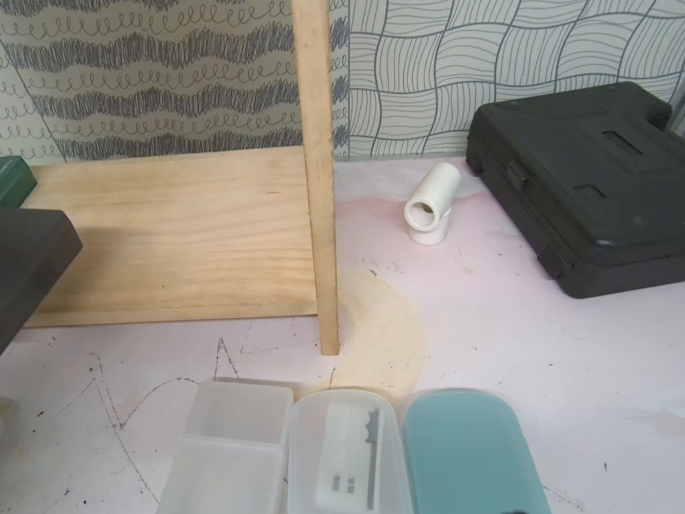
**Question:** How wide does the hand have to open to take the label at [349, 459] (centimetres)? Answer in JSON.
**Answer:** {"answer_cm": 3.8}

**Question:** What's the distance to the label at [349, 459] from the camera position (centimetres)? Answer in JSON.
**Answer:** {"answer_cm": 25.7}

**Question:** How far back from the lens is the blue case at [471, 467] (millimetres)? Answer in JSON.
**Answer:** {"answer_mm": 250}

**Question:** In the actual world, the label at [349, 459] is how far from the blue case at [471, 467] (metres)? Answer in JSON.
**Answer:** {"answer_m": 0.077}

